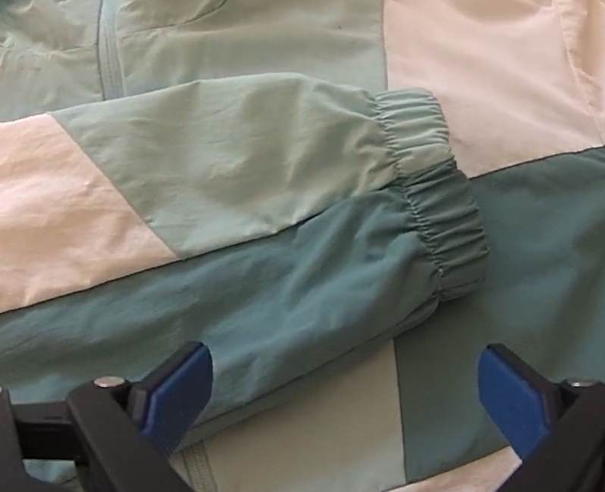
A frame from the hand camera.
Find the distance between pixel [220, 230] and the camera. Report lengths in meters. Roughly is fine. Close to 0.23 m.
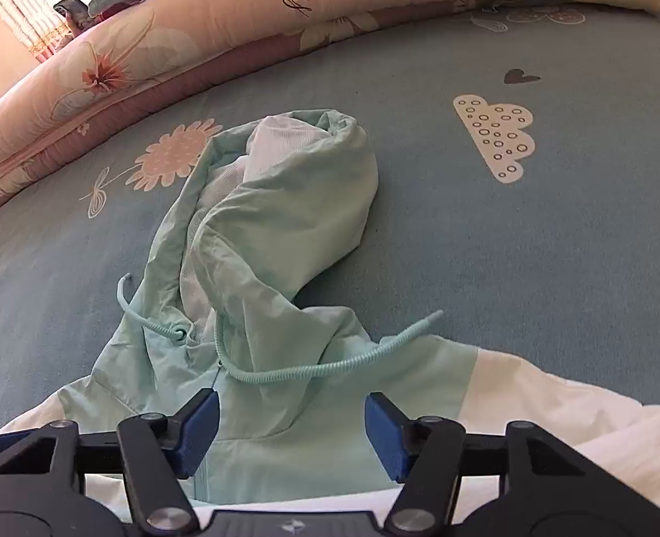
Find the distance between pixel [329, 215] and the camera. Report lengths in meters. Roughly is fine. Close to 0.29 m.
